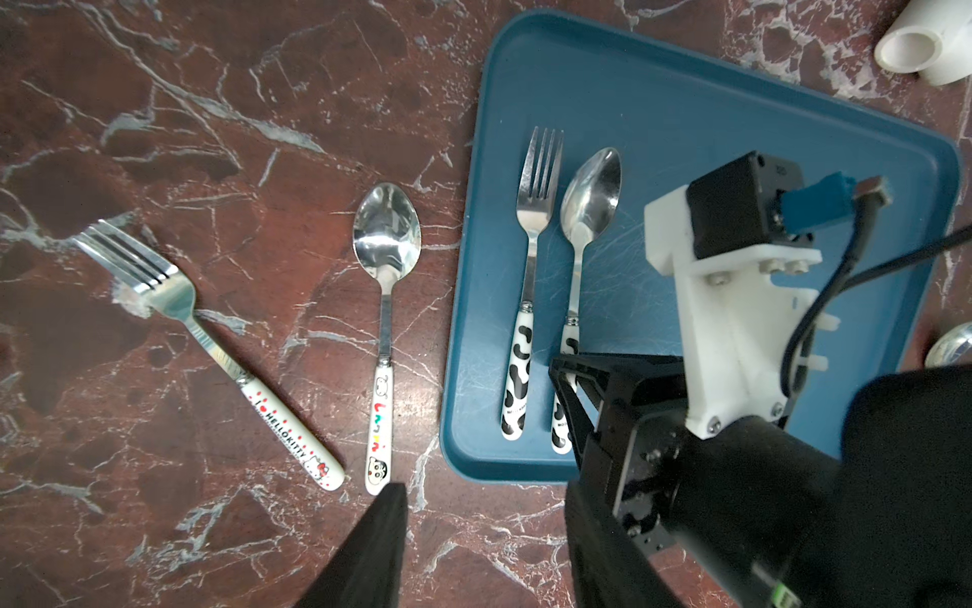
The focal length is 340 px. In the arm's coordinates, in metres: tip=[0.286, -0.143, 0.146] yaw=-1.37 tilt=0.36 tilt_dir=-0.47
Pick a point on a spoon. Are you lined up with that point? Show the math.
Spoon: pixel (386, 220)
Going straight down, the gripper lands at: (438, 346)
Offset right in the image ~ -0.028 m
Offset up in the image ~ 0.073 m
Image right, in the arm's axes = (cos(yaw), sin(yaw)) = (cos(-1.37), sin(-1.37)) = (0.199, -0.980)
Image up, in the arm's axes = (-sin(yaw), cos(yaw)) = (0.980, 0.199)
Move = offset right * image right + offset up * image up = -0.028 * (0.199, -0.980) + 0.073 * (0.980, 0.199) = (0.066, 0.042) m
Goal = tip + move = (0.286, -0.143) + (0.066, 0.042) = (0.352, -0.101) m
Length of the move = sqrt(0.066**2 + 0.042**2) = 0.078 m
Lined up (within 0.02 m)? 0.078 >= 0.02, so no
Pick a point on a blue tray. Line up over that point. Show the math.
Blue tray: pixel (633, 93)
Going straight down, the gripper lands at: (438, 346)
Offset right in the image ~ 0.122 m
Offset up in the image ~ 0.145 m
Image right, in the arm's axes = (cos(yaw), sin(yaw)) = (cos(-1.37), sin(-1.37)) = (0.199, -0.980)
Image up, in the arm's axes = (-sin(yaw), cos(yaw)) = (0.980, 0.199)
Move = offset right * image right + offset up * image up = 0.122 * (0.199, -0.980) + 0.145 * (0.980, 0.199) = (0.166, -0.091) m
Goal = tip + move = (0.286, -0.143) + (0.166, -0.091) = (0.452, -0.234) m
Length of the move = sqrt(0.166**2 + (-0.091)**2) = 0.189 m
Lined up to begin with (within 0.02 m)? 0.189 >= 0.02, so no
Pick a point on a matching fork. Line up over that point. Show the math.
Matching fork: pixel (153, 277)
Going straight down, the gripper lands at: (438, 346)
Offset right in the image ~ -0.150 m
Offset up in the image ~ 0.047 m
Image right, in the arm's axes = (cos(yaw), sin(yaw)) = (cos(-1.37), sin(-1.37)) = (0.199, -0.980)
Image up, in the arm's axes = (-sin(yaw), cos(yaw)) = (0.980, 0.199)
Move = offset right * image right + offset up * image up = -0.150 * (0.199, -0.980) + 0.047 * (0.980, 0.199) = (0.016, 0.156) m
Goal = tip + move = (0.286, -0.143) + (0.016, 0.156) = (0.302, 0.013) m
Length of the move = sqrt(0.016**2 + 0.156**2) = 0.157 m
Lined up to begin with (within 0.02 m)? 0.157 >= 0.02, so no
